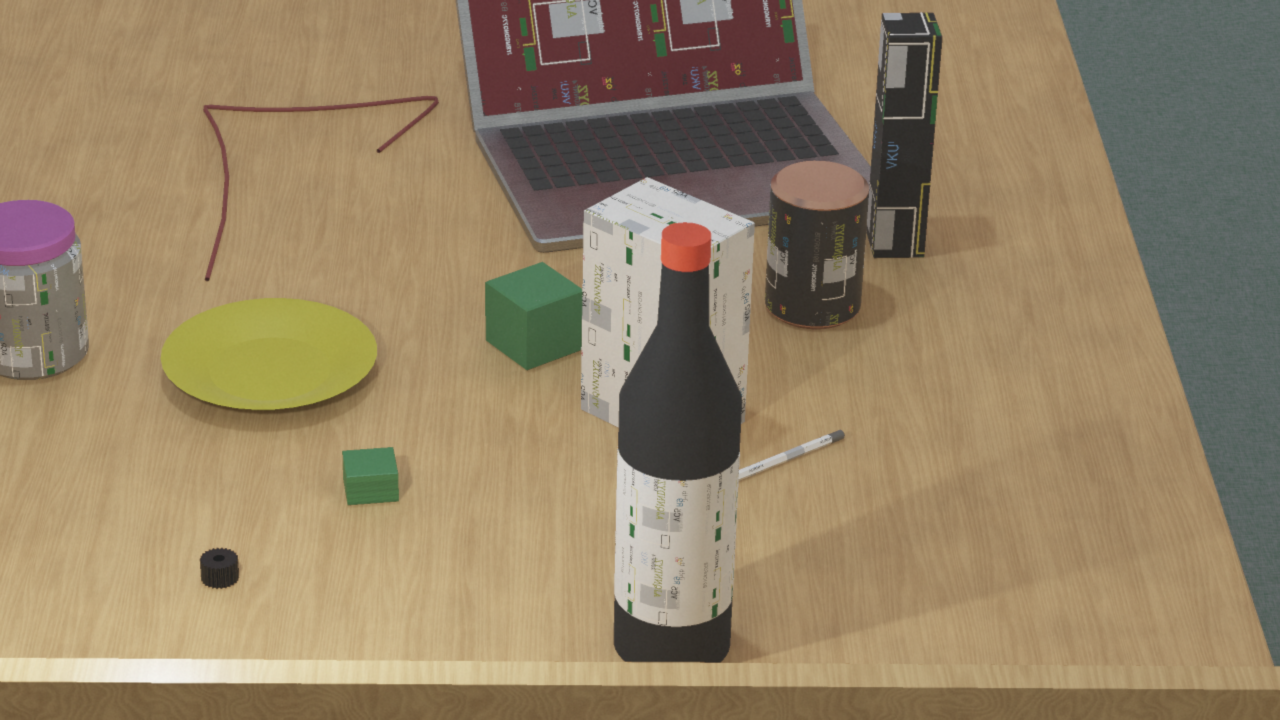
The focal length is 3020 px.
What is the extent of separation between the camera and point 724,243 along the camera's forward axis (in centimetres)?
207.7

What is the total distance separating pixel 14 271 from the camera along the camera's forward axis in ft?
7.077

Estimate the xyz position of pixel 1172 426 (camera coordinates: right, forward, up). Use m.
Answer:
(0.386, 2.192, -0.048)

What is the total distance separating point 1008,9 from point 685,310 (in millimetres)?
1084

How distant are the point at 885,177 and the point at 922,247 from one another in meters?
0.072

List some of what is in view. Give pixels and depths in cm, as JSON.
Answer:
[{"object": "block", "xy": [533, 315], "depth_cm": 221.4}, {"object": "laptop", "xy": [641, 103], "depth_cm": 258.1}]

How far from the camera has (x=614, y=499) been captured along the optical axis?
82.45 inches

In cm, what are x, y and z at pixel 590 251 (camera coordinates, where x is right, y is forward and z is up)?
(-3.5, 211.8, 7.6)

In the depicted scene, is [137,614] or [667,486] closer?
[667,486]

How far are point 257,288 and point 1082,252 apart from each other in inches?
25.74

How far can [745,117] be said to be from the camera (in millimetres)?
2574

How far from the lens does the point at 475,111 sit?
8.346 ft

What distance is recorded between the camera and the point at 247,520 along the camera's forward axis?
206.2cm

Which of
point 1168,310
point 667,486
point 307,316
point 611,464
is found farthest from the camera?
point 1168,310

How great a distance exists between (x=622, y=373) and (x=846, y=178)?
0.841ft

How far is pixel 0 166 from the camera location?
2492 millimetres

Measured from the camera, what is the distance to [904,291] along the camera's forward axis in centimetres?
235.0

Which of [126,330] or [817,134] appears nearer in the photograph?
[126,330]
